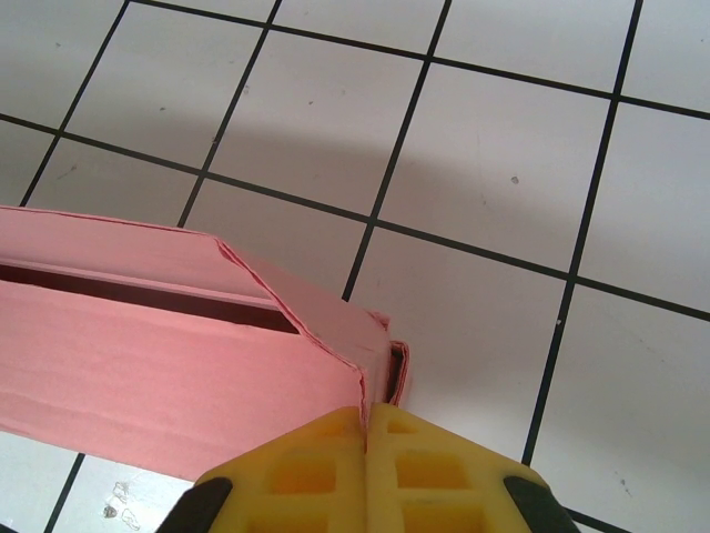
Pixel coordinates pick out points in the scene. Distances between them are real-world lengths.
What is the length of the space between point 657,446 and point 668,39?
0.672 ft

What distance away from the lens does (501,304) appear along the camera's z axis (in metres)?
0.207

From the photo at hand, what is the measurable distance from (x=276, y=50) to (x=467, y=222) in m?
0.152

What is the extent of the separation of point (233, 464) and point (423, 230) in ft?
0.555

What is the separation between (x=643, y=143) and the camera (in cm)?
21.7

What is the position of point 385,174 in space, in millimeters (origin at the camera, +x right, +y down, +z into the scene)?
(16, -50, 230)

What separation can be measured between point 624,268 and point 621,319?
0.080ft

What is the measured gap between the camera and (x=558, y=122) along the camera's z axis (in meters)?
0.225

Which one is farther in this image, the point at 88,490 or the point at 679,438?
the point at 88,490

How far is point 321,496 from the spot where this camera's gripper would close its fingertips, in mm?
35

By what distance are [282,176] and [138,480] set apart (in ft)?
0.549

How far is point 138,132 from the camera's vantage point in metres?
0.256

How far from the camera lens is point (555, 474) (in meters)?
0.188

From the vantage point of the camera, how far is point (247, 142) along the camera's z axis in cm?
24.5

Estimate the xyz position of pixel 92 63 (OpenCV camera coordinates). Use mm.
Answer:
(-164, -130, 272)

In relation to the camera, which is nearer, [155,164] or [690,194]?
[690,194]

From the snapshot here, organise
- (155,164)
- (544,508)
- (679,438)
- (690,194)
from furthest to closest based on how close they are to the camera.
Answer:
(155,164) → (690,194) → (679,438) → (544,508)

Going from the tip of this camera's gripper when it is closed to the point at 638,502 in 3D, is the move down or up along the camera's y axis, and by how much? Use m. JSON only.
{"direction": "down", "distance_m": 0.062}

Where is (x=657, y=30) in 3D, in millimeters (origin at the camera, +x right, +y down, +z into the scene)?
(161, -128, 231)

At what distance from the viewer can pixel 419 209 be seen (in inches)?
8.80

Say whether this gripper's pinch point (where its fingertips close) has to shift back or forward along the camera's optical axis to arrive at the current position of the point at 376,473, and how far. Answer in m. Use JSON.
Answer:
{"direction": "back", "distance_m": 0.028}

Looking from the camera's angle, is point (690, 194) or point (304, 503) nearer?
point (304, 503)

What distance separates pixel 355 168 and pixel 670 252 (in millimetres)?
158

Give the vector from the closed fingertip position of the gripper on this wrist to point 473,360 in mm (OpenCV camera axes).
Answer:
(53, 7, 110)

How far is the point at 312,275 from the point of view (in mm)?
222

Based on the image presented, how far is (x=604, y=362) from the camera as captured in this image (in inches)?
7.71

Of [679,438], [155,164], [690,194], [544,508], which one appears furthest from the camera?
[155,164]
